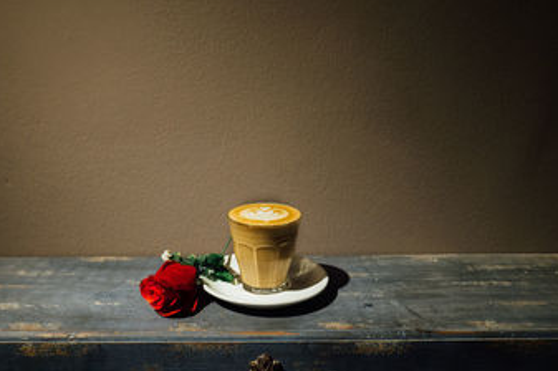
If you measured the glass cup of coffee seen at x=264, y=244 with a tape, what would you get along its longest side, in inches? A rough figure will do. About 4 inches
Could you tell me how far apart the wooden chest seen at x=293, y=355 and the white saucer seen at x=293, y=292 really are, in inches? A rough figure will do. About 3 inches
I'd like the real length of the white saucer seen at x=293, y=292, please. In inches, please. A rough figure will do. About 5 inches
